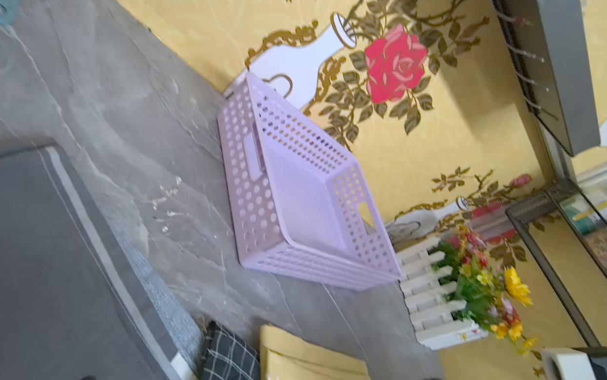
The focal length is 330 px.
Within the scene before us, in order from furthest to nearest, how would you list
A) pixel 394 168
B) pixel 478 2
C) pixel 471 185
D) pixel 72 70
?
1. pixel 471 185
2. pixel 394 168
3. pixel 478 2
4. pixel 72 70

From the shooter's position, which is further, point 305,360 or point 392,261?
point 392,261

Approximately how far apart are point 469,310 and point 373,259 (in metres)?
0.251

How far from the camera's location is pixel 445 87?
25.59 inches

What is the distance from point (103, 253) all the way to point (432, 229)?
2.944 ft

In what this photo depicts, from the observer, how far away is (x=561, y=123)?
54.3 cm

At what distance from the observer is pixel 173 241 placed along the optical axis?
1.036 feet

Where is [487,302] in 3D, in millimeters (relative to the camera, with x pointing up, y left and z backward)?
(-213, -360, -704)

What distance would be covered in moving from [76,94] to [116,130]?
0.154 feet

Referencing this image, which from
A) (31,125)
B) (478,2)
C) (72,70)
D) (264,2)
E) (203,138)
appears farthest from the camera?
(478,2)

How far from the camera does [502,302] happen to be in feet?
2.279

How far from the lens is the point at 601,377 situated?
27.8 cm

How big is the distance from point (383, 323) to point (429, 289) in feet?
0.605

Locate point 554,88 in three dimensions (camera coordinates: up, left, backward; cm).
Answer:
(12.1, -32.3, -49.0)

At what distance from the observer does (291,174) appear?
0.610 metres

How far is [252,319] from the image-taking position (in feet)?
1.178

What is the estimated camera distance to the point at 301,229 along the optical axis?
543 millimetres

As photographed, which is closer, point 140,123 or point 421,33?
point 140,123

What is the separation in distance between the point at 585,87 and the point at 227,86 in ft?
1.646

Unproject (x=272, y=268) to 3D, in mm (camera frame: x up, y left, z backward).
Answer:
(-93, 40, -407)

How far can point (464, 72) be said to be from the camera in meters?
0.632

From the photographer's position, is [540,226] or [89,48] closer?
[89,48]

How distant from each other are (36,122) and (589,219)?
93.4cm
